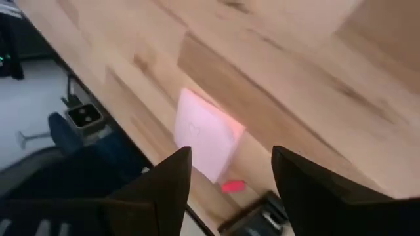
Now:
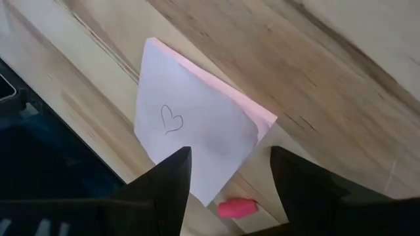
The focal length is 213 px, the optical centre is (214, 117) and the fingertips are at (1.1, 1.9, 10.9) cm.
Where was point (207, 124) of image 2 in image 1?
[211, 132]
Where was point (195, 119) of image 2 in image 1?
[206, 130]
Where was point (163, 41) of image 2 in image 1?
[190, 90]
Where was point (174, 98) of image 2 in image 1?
[195, 119]
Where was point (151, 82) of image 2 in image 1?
[183, 111]
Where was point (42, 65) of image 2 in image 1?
[121, 101]
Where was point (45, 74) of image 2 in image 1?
[122, 106]
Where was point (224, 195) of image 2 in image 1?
[225, 178]
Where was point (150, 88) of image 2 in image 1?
[183, 114]
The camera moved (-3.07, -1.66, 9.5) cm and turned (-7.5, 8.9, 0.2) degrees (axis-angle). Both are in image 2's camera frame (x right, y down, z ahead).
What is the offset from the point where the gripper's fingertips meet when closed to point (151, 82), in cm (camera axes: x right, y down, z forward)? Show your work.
Same point in image 1: (183, 111)
Lens distortion: small
With the camera's turn undone = (183, 111) rotated by (7.5, -8.9, -0.2) degrees = (147, 82)
Parallax in x = 147 - 151 = -4 px, too small to triangulate
Depth by eye ≈ 12.9 cm
Right of the camera = (x - centre x) · depth / focal length = (151 - 214) · 12.9 / 213 = -3.8 cm
Down from the camera = (y - centre y) · depth / focal length = (82 - 117) · 12.9 / 213 = -2.1 cm
Offset = (right, down, depth) - fingertips = (-3.8, -2.1, 12.9) - (1.1, 1.9, 10.9) = (-4.9, -4.0, 2.0) cm
Between the fingers? no
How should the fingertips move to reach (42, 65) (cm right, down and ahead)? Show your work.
Same point in image 1: (121, 101)
Lens distortion: small
With the camera's turn undone = (121, 101) rotated by (7.5, -8.9, -0.2) degrees = (76, 70)
Parallax in x = 76 - 42 = 34 px
Pixels from centre = 76 - 214 = -138 px
Depth = (focal length · move right - pixels from centre · move ahead) / parallax = (213 · (-3.07) - (-138) · 9.5) / 34 = (-653.91 - (-1311)) / 34 = 657.09 / 34 = 19.3 cm
Right of the camera ≈ -15.8 cm
Down from the camera ≈ -4.8 cm
Offset = (right, down, depth) - fingertips = (-15.8, -4.8, 19.3) - (1.1, 1.9, 10.9) = (-16.9, -6.7, 8.4) cm
Between the fingers? no
